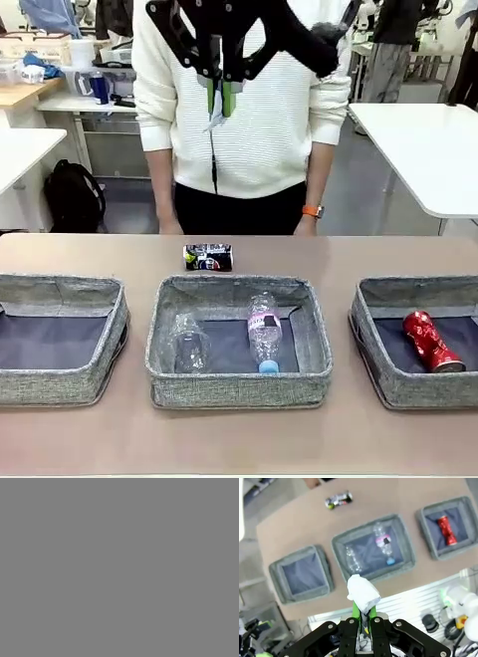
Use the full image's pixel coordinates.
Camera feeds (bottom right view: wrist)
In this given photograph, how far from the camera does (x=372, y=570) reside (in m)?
0.578

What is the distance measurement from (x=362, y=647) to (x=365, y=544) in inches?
25.89

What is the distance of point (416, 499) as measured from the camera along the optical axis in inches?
19.96

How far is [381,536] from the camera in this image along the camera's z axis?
19.90 inches

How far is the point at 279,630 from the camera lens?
1.649m

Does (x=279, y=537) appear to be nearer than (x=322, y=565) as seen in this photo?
No

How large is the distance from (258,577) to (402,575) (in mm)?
1825

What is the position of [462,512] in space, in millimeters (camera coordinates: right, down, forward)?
(500, -279, 468)

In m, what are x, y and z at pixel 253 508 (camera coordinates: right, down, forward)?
(-1.678, -1.000, 1.557)

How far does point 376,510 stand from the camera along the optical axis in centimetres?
54.1

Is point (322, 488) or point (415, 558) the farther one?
point (322, 488)

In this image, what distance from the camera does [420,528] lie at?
52.3 centimetres

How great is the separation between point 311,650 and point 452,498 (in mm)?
643

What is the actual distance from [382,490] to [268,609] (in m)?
1.840

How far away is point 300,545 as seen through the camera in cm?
61.0

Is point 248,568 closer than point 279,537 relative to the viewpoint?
No

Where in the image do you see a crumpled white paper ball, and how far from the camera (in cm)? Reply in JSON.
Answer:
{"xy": [363, 592], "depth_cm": 12.3}

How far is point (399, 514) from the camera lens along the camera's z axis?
45.6cm
